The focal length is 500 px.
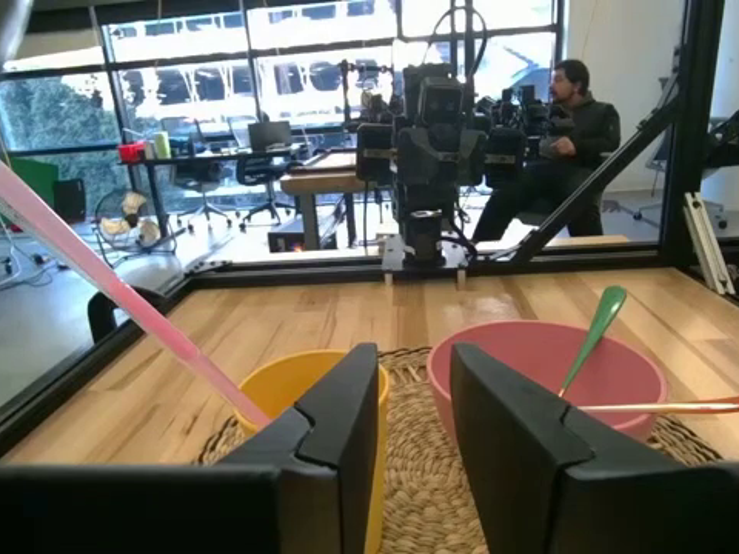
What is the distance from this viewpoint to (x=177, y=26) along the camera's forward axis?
432.4 cm

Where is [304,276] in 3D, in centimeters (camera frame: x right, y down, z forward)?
(-10.4, -0.1, 79.4)

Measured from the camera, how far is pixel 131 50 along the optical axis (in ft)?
14.41

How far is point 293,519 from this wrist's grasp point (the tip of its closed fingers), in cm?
7.3

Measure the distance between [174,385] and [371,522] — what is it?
30.7 cm

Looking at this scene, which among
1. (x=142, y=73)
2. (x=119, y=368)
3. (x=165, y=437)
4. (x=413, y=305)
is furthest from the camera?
(x=142, y=73)

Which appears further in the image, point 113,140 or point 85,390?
point 113,140

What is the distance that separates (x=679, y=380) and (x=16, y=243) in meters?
5.45

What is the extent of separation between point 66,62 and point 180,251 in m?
2.06

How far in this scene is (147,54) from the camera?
4.39 m

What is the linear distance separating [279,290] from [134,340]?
22.7cm

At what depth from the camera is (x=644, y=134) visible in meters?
0.68

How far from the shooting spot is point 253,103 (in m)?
4.43

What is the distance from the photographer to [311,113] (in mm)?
4443

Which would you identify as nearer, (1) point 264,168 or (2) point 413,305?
(2) point 413,305

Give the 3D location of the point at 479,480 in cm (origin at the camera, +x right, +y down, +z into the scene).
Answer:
(1.9, 3.6, 8.6)

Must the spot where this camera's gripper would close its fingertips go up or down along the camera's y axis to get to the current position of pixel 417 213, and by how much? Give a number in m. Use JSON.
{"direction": "up", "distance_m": 0.113}

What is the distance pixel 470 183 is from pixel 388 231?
0.21 metres

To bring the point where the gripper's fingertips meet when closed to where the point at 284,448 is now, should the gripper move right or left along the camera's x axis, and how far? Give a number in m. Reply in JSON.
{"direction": "left", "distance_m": 0.021}

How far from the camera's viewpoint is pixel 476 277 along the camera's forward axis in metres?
0.76

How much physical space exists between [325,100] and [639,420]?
447.8 centimetres

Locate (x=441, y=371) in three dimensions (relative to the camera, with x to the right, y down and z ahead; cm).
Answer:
(5.2, 6.9, 36.3)

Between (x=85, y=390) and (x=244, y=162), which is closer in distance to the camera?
(x=85, y=390)

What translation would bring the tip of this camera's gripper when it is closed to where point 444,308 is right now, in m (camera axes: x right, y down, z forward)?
(0.086, 0.021, 0.539)

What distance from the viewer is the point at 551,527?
0.06 m

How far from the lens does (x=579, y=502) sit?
53 mm

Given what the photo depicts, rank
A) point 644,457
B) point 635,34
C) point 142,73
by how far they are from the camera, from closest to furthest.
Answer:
point 644,457, point 635,34, point 142,73
